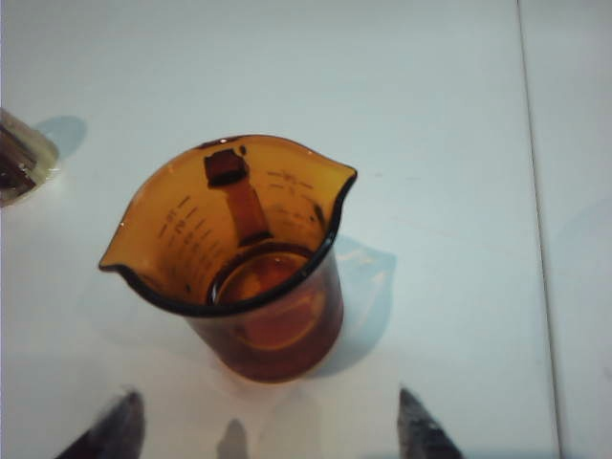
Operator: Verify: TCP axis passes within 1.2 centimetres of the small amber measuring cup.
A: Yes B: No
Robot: B: No
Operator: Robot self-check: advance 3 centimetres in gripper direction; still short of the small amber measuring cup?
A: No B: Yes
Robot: B: Yes
